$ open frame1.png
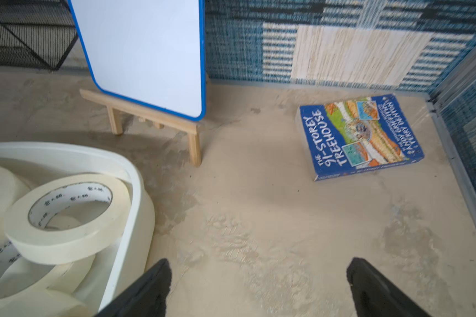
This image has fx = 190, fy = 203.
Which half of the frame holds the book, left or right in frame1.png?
right
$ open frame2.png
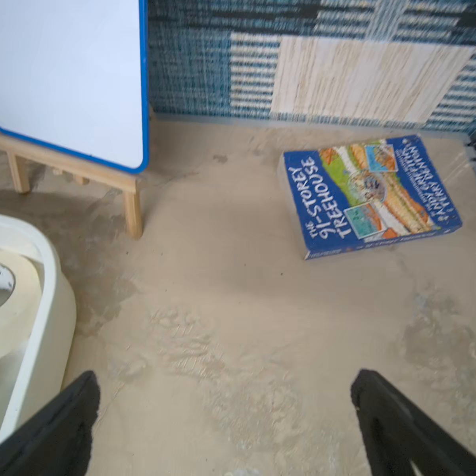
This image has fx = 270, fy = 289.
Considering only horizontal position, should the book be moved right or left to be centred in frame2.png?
left
